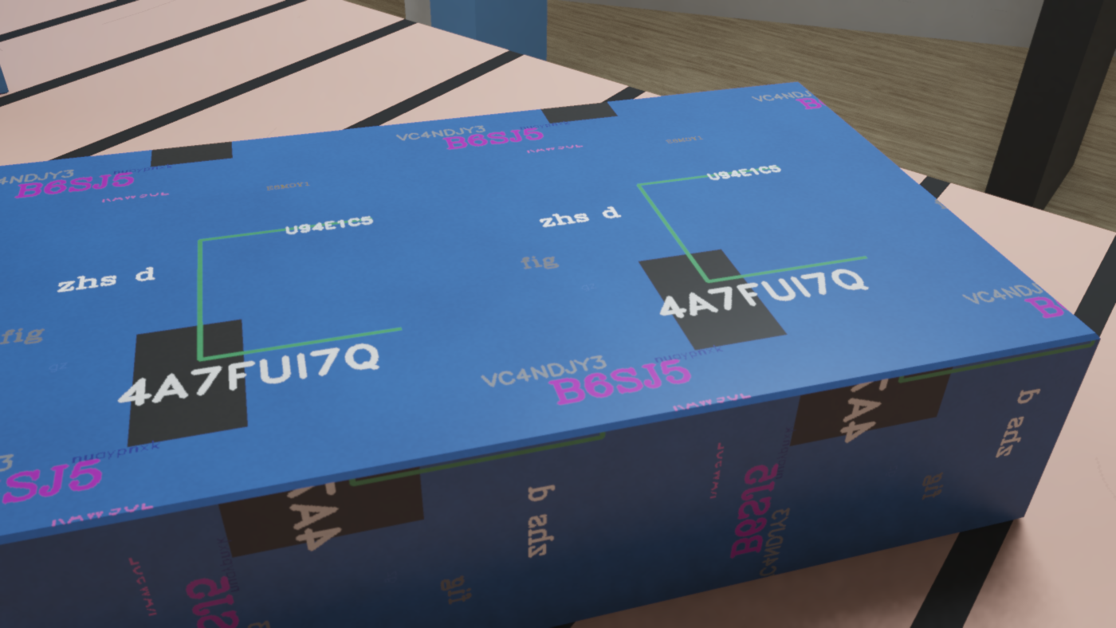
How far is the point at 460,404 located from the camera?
0.150m

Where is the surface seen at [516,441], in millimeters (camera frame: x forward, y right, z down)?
(143, -6, 18)

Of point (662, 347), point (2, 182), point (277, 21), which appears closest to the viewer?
point (662, 347)

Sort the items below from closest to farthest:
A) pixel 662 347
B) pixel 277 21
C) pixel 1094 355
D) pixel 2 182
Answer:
pixel 662 347 < pixel 2 182 < pixel 1094 355 < pixel 277 21

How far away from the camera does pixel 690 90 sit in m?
2.012

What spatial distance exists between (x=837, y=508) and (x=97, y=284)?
0.441 ft

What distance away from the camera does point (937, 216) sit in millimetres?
197

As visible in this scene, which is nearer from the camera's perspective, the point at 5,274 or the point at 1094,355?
the point at 5,274

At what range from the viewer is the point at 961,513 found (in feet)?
0.610

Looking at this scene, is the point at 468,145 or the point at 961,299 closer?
the point at 961,299

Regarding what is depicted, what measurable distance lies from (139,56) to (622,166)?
24.2cm

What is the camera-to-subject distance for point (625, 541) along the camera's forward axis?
16.3cm

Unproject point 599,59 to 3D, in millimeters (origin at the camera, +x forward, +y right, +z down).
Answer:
(2135, 90, -546)

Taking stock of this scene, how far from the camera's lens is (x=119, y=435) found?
143 millimetres

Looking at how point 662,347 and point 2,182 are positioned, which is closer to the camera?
point 662,347

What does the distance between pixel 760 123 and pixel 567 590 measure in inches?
4.70

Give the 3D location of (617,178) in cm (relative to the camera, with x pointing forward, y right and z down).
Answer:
(20.7, 1.2, -2.8)

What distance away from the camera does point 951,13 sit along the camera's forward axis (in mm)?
2235

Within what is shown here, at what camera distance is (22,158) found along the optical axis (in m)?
0.305

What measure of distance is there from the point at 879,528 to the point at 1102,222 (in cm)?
166.7

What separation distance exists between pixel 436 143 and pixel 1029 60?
1.406 metres

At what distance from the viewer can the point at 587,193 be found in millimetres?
202

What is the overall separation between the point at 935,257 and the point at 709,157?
5.4cm
